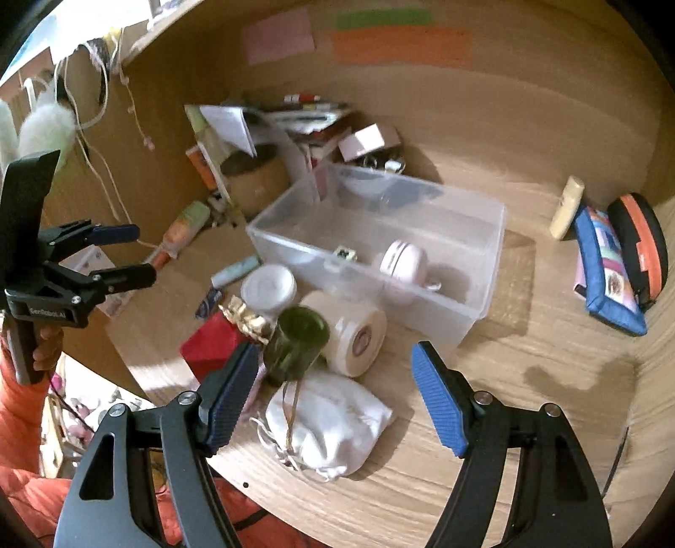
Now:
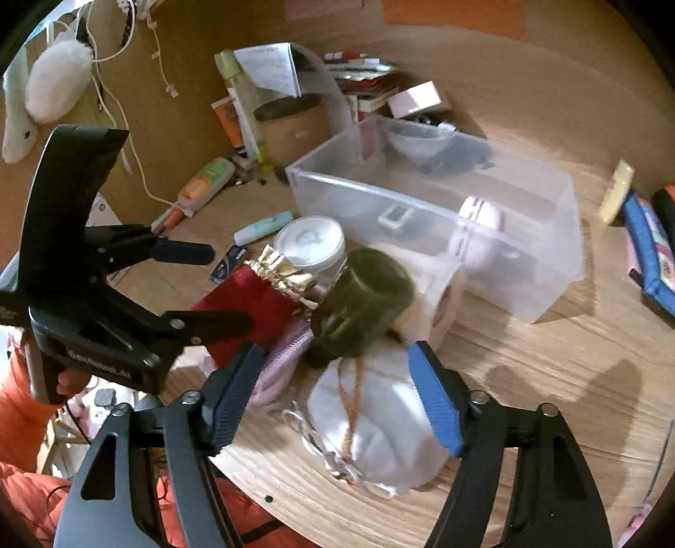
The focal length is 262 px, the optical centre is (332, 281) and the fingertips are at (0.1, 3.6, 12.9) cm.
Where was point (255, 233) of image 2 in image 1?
[228, 276]
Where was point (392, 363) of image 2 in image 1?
[321, 383]
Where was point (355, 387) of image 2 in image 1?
[293, 402]
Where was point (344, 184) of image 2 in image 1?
[290, 243]
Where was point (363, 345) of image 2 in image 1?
[300, 372]
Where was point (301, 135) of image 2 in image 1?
[260, 191]
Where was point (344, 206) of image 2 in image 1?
[294, 256]
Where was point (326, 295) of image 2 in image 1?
[270, 339]
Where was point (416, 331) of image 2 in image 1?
[335, 363]
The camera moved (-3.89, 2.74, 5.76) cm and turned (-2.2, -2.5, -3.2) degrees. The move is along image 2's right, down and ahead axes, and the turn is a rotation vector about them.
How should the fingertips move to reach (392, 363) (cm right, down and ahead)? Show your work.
Match in image 1: (321, 383)
Lens distortion: too large to triangulate
Depth by eye ≈ 15.0 cm
Right of the camera ≈ 3.6 cm
Down from the camera ≈ 4.9 cm
From the fingertips = (right, down, depth) - fingertips = (3.6, 4.9, 15.0) - (0.1, 3.6, 12.9) = (3.5, 1.3, 2.1) cm
Between the fingers? no
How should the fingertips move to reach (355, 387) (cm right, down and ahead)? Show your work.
Match in image 1: (293, 402)
Lens distortion: too large to triangulate
Depth by eye ≈ 13.6 cm
Right of the camera ≈ 1.2 cm
Down from the camera ≈ 5.8 cm
From the fingertips = (right, down, depth) - fingertips = (1.2, 5.8, 13.6) - (0.1, 3.6, 12.9) = (1.1, 2.2, 0.7) cm
Between the fingers? no
